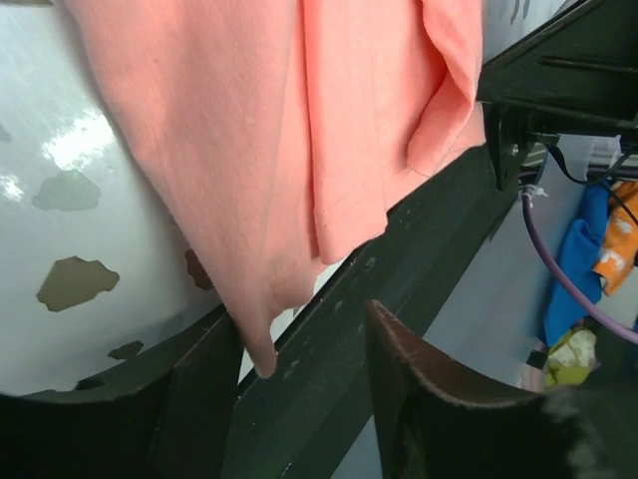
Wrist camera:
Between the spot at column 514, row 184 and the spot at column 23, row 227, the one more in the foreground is the spot at column 23, row 227.
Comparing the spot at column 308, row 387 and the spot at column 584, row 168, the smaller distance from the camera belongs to the spot at column 308, row 387.
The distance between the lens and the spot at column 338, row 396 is 21.7 cm.
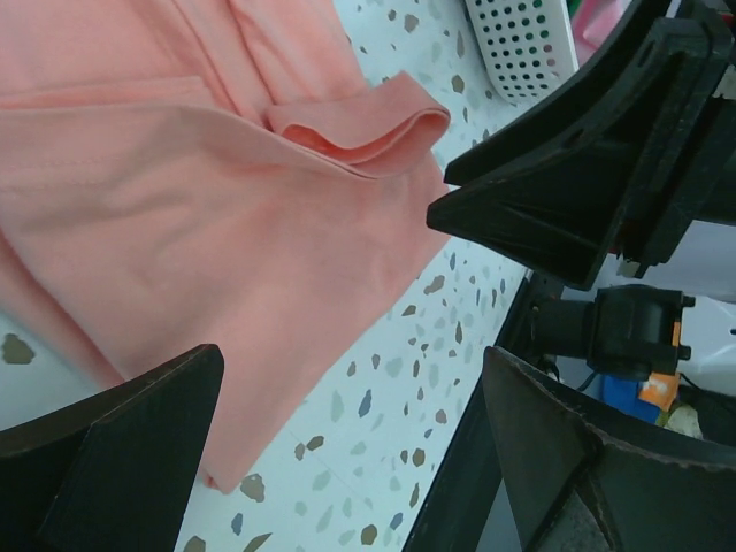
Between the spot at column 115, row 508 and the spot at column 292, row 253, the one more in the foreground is the spot at column 115, row 508.
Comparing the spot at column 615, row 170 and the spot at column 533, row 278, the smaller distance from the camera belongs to the spot at column 615, row 170.
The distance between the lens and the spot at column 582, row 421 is 8.3 cm.
